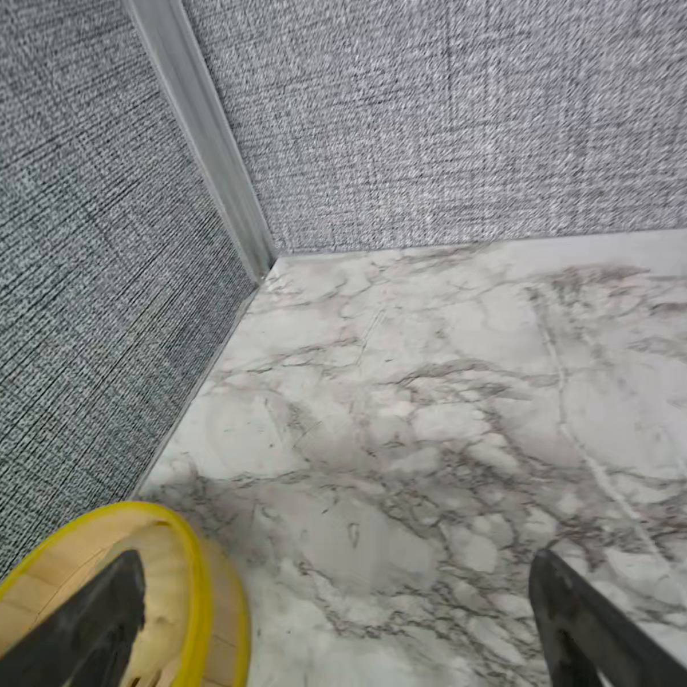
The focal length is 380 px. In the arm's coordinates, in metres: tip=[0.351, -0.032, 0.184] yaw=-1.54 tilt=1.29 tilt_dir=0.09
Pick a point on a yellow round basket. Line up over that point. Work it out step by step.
Yellow round basket: pixel (199, 571)
Where the gripper would land: (394, 686)
Error right in the image: about -0.094 m
Error up in the image: about 0.040 m
Image right, in the arm's axes = (cos(yaw), sin(yaw)) = (cos(-1.54), sin(-1.54)) = (0.031, -1.000)
Image up, in the arm's axes = (-sin(yaw), cos(yaw)) = (1.000, 0.031)
Move = error right * image right + error up * image up = -0.094 * (0.031, -1.000) + 0.040 * (1.000, 0.031) = (0.037, 0.095) m
New position = tip + move = (0.351, -0.032) + (0.037, 0.095) = (0.388, 0.063) m
Length of the move = sqrt(0.037^2 + 0.095^2) = 0.102 m
Lined up already (within 0.02 m)? 0.102 >= 0.02, so no
